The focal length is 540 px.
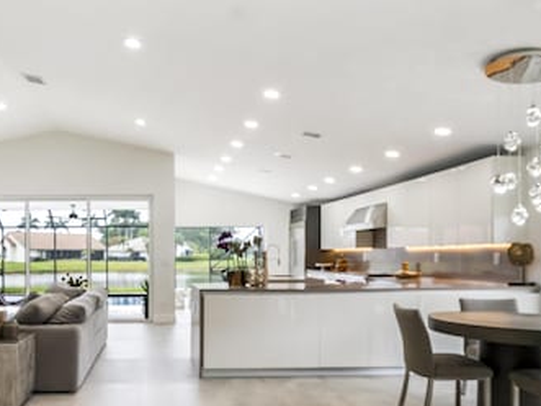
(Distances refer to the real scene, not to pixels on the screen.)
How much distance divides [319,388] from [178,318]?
5236mm

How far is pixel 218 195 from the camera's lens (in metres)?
12.6

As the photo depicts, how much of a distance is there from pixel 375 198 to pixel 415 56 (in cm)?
483

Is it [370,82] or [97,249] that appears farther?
[97,249]

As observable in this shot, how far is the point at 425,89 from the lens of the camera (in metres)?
4.88

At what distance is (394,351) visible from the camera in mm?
5475

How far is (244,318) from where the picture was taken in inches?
202

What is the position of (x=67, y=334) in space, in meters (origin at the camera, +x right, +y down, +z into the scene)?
(-1.71, 1.11, 4.27)

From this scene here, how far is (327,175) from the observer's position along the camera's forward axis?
9199 mm

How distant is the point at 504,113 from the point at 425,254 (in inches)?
120

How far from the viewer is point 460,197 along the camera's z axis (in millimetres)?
6603

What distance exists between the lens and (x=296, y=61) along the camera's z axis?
15.2 feet

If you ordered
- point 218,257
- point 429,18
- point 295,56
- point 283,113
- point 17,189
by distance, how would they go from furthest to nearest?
point 218,257
point 17,189
point 283,113
point 295,56
point 429,18

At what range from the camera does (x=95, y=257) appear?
922 centimetres

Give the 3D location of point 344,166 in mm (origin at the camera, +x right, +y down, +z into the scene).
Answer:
(1018, -508, 8272)

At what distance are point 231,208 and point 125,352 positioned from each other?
267 inches

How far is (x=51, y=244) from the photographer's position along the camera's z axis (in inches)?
356

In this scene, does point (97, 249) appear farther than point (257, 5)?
Yes

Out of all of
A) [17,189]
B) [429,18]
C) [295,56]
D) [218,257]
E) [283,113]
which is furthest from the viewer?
[218,257]

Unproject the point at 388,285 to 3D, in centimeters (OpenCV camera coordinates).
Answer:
(116, 85, 569)

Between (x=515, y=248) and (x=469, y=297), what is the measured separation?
0.68 m

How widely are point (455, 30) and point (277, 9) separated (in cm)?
113

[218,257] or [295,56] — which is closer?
[295,56]
